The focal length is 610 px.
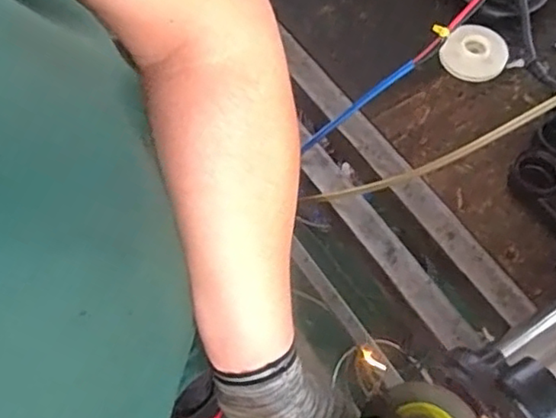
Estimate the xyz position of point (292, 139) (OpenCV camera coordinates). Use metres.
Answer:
(0.011, -0.044, 0.390)

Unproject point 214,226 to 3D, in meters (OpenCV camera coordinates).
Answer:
(-0.038, 0.011, 0.388)

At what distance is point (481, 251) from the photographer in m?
0.629

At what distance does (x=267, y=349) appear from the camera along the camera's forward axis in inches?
17.39

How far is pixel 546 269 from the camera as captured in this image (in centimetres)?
60.9

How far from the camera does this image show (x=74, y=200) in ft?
0.926

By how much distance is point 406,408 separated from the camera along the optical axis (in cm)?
52.2

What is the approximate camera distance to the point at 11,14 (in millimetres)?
206

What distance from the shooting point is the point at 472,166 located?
2.207 feet

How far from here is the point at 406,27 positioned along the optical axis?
0.762 meters

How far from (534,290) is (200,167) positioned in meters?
0.397

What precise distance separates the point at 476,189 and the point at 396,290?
147 millimetres

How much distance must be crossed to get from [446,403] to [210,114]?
0.327m

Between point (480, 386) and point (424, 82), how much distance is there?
0.388 m

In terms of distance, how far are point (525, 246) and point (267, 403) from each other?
33.4 cm

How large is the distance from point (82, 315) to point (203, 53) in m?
0.150

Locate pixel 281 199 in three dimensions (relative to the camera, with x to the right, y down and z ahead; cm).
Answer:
(0.4, -0.6, 40.0)

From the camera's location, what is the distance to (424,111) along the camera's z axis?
2.320 ft
